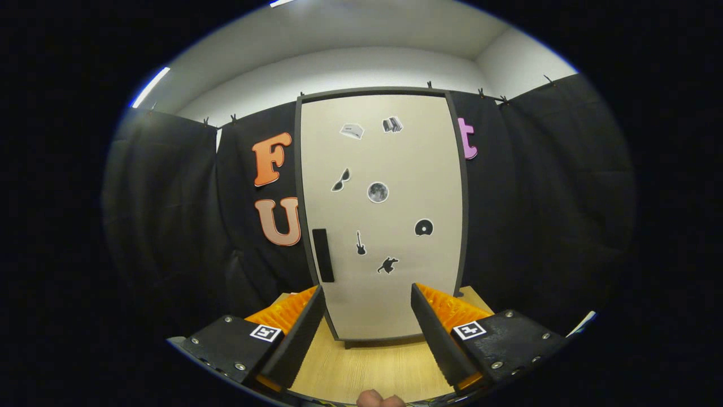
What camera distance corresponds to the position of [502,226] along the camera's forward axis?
984 millimetres

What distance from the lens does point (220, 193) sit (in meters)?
0.906

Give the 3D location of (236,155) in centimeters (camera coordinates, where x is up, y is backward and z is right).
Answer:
(42.4, -96.2, -86.8)

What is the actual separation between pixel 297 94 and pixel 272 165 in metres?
0.641

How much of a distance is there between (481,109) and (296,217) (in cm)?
141.9

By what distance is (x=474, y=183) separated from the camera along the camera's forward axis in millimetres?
979

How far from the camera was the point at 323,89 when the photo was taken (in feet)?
3.252

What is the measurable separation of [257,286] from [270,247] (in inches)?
13.82

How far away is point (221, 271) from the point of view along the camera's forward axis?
0.790 m

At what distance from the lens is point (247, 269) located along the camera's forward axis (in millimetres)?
954

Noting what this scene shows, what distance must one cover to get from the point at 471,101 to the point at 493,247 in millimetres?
1149

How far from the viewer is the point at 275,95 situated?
0.983m

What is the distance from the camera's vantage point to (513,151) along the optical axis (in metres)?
0.852

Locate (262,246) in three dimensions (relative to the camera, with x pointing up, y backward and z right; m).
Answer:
(-0.252, -1.010, -0.650)
